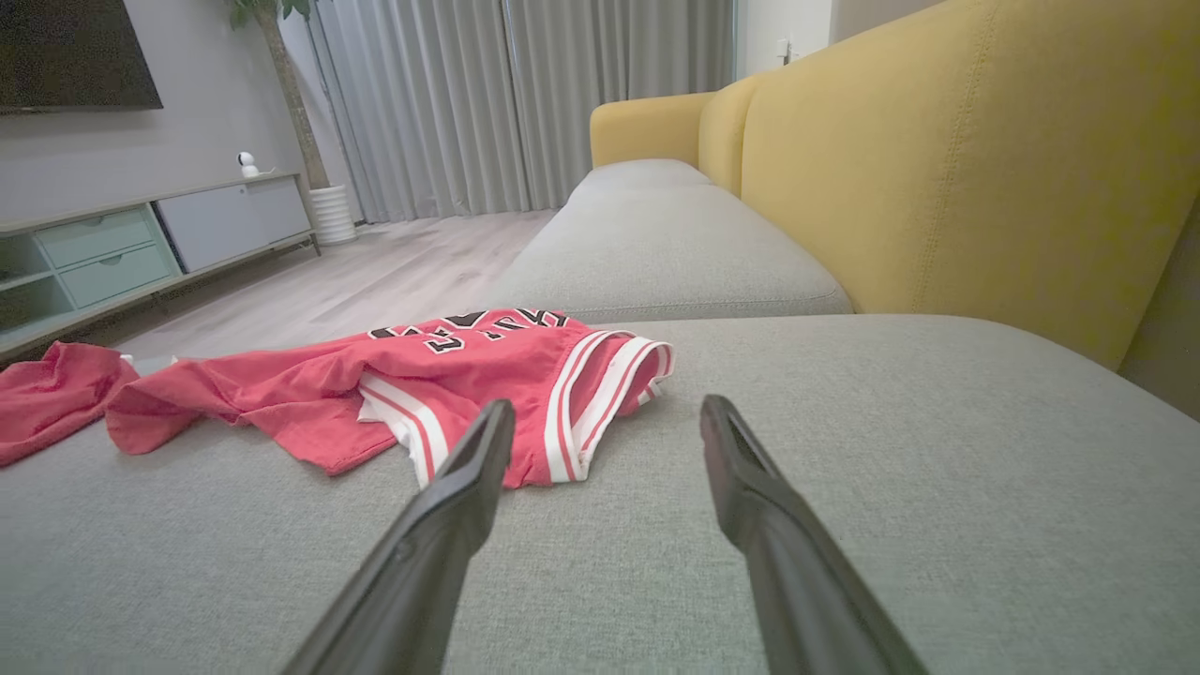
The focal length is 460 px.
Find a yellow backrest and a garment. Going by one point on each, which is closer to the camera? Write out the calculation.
Yellow backrest: pixel (972, 146), depth ≈ 46.4 cm
Garment: pixel (410, 378), depth ≈ 31.2 cm
Comparison: 31.2 < 46.4
Answer: garment
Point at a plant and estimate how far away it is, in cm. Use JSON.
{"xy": [310, 151], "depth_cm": 298.7}
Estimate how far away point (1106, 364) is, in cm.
55.0
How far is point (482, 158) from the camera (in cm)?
352.9
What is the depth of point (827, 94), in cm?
75.4
